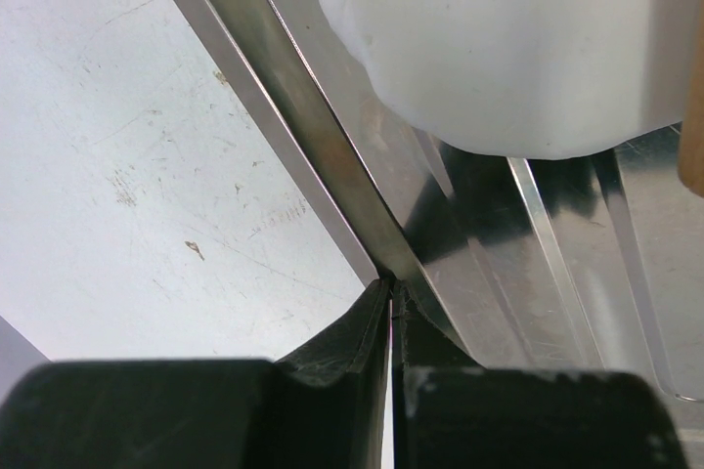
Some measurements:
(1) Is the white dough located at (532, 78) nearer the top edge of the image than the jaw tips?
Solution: Yes.
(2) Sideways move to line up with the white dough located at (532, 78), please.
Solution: From here, 0.031 meters right.
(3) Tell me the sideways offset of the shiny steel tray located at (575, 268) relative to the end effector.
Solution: Best guess: 0.057 meters right.
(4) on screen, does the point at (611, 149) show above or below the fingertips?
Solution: The point at (611, 149) appears above the fingertips in the image.
